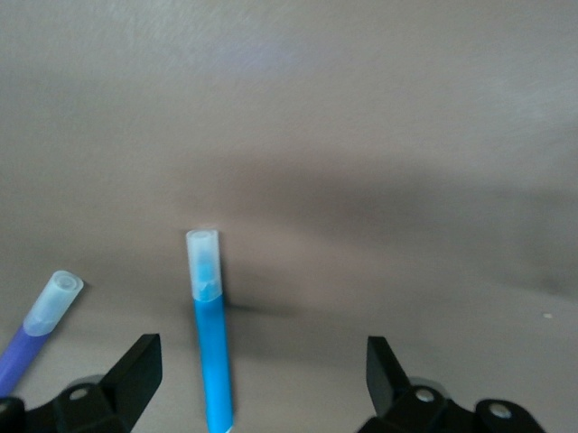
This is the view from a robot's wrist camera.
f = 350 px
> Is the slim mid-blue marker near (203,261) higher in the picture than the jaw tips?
Yes.
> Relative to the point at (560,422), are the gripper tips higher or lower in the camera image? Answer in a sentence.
The gripper tips are higher in the camera image.
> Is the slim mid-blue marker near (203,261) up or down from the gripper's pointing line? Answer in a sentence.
You'd move up.
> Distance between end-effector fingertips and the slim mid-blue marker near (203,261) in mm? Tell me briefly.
About 53mm straight-line.
